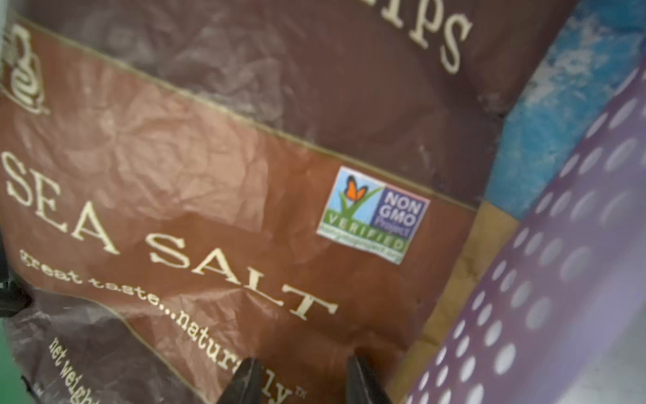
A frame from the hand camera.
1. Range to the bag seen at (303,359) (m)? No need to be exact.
Roughly 0.09m from the viewpoint.
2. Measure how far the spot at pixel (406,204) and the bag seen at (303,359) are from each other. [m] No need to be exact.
Roughly 0.06m in a straight line.
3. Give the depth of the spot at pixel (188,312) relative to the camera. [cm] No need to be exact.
Approximately 10cm.
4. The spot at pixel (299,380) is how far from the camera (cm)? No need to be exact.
9cm from the camera.
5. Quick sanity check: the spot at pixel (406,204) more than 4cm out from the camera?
Yes.
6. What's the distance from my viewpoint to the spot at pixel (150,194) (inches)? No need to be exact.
That's 3in.
